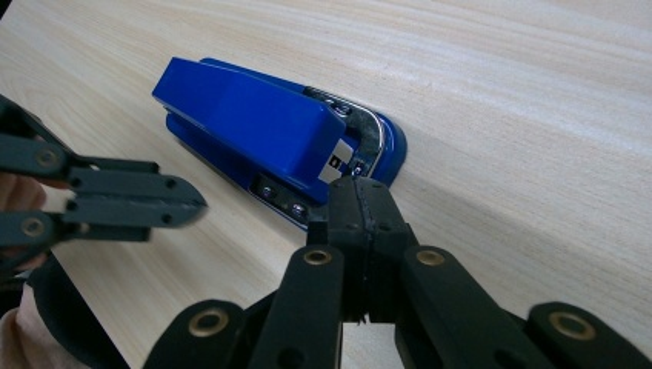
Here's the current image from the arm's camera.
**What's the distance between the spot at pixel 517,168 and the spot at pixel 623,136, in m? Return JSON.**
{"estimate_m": 0.032}

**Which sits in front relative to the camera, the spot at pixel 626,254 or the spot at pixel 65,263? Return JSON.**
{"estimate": "spot at pixel 626,254"}

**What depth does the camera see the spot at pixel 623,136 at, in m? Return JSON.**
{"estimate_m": 0.108}

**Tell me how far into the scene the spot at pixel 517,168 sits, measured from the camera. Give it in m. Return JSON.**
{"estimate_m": 0.119}

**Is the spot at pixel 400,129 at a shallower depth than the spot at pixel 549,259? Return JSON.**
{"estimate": false}

